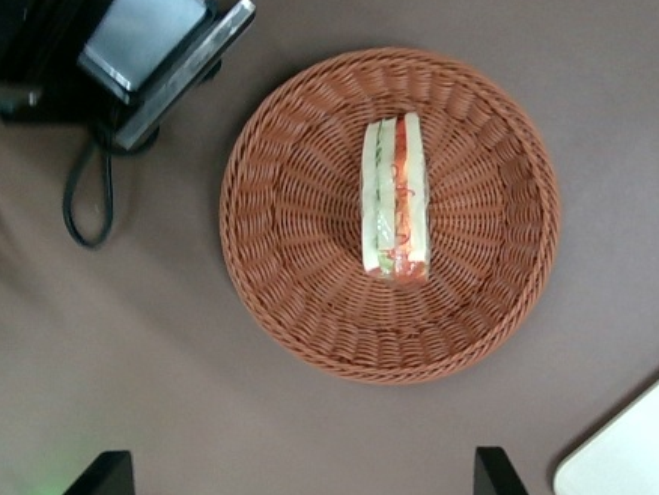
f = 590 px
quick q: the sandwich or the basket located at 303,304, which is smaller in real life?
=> the sandwich
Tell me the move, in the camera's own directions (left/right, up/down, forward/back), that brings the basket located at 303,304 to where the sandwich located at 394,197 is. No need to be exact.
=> 9 cm to the right / 9 cm up / 10 cm back
